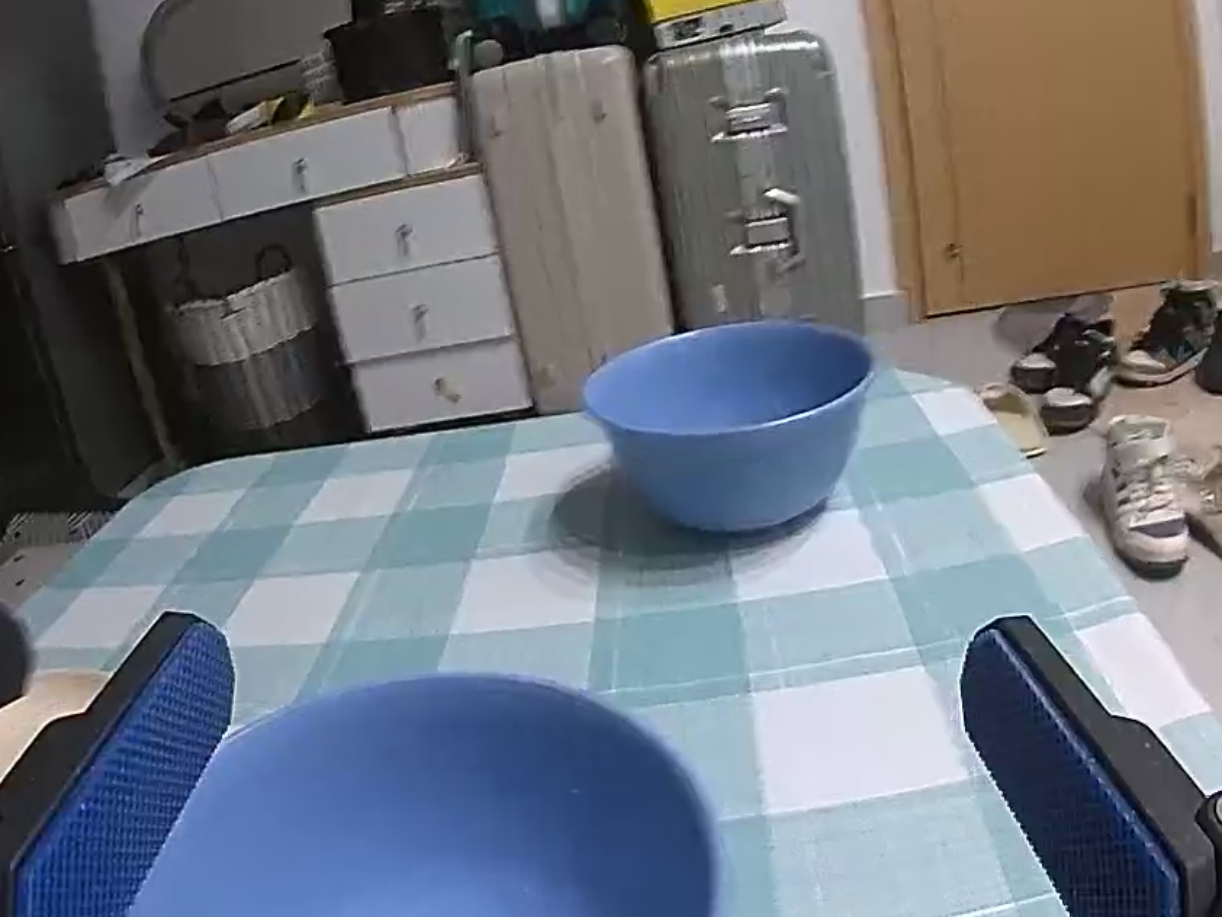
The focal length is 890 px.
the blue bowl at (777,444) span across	13.2 centimetres
